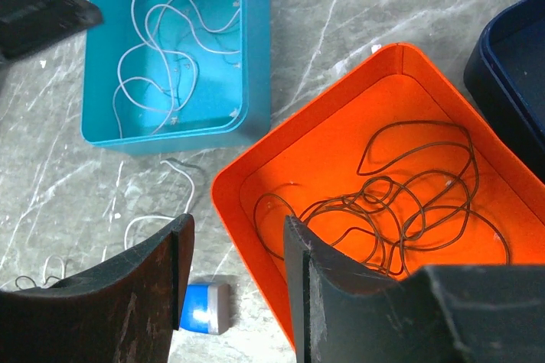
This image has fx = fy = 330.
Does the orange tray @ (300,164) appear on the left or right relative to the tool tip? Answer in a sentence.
In the photo, the orange tray @ (300,164) is found to the right of the gripper.

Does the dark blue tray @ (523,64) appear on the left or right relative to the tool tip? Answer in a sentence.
In the photo, the dark blue tray @ (523,64) is found to the right of the gripper.

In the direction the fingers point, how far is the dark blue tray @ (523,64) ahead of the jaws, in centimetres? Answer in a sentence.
Along the gripper's pointing direction, the dark blue tray @ (523,64) lies ahead of the fingertips by 13.7 centimetres.

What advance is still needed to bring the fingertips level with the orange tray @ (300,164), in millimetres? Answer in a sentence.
The remaining forward travel before the fingers are even with the orange tray @ (300,164) is 121 millimetres.

